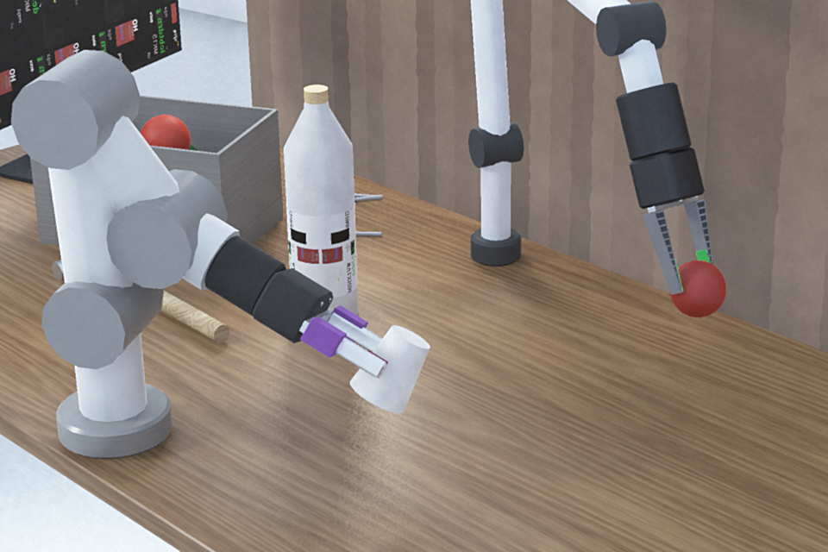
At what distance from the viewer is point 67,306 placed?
1946mm

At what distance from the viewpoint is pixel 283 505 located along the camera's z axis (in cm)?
191.1

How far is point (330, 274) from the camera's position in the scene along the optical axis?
2285 millimetres

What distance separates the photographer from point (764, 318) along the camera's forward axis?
2.554 m

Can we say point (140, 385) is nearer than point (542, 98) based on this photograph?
Yes

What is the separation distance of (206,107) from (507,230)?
0.499 m

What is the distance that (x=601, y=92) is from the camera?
265.8 centimetres

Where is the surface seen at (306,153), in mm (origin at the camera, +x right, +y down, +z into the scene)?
(-135, -153, 2221)

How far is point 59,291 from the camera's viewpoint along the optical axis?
1.941m

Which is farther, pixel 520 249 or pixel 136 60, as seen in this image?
pixel 136 60

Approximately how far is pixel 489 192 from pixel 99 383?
2.250 feet

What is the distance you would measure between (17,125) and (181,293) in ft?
1.917

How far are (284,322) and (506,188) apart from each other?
628 millimetres

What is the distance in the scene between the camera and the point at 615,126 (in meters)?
2.657

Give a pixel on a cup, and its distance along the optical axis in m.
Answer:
(396,372), 1.900 m

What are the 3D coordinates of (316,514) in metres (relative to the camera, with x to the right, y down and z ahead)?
(-0.104, 0.255, 1.894)

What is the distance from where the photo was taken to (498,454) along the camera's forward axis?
2002mm

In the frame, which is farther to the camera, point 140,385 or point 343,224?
point 343,224
